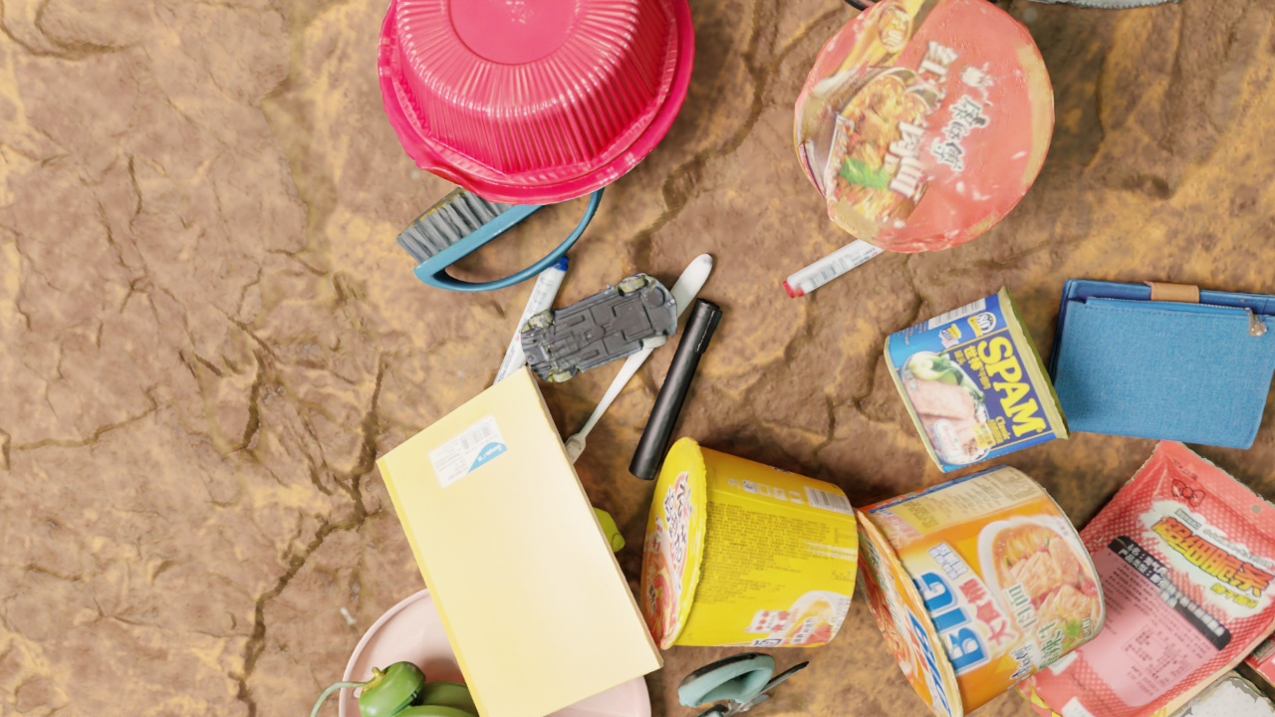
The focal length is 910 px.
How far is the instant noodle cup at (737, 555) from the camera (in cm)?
59.8
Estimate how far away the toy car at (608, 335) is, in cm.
60.1
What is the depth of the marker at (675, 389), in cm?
62.5
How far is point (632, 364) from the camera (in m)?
0.615
